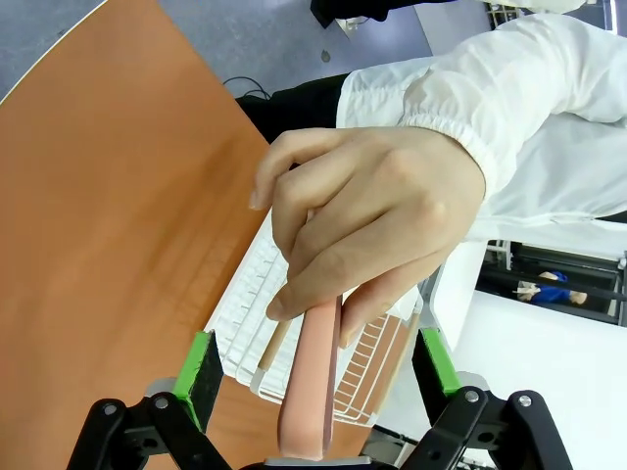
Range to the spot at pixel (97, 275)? Approximately 34.8 centimeters.
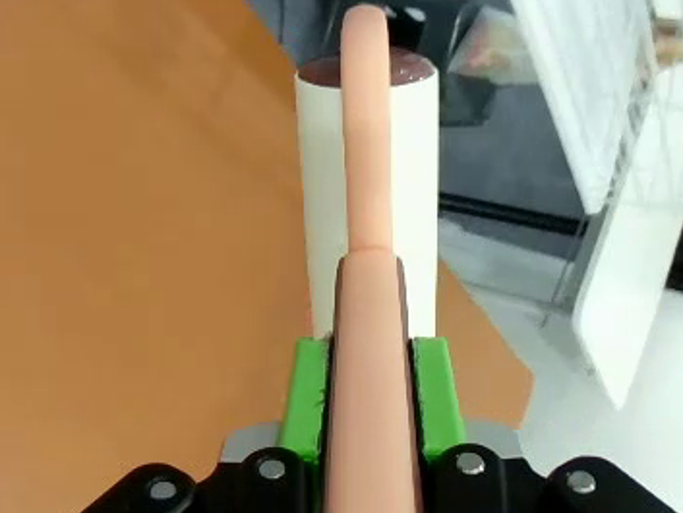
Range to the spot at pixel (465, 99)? Approximately 175.1 centimeters.
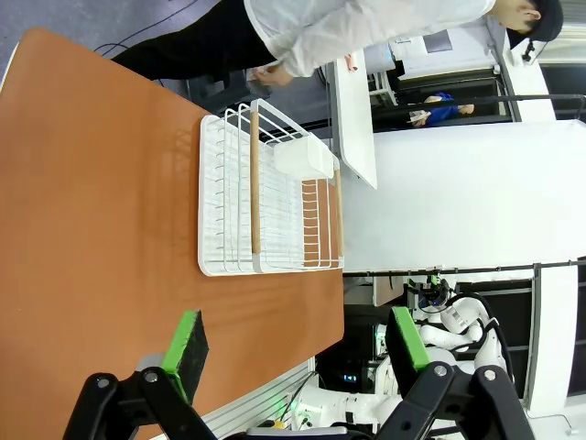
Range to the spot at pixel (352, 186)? Approximately 191.5 centimeters.
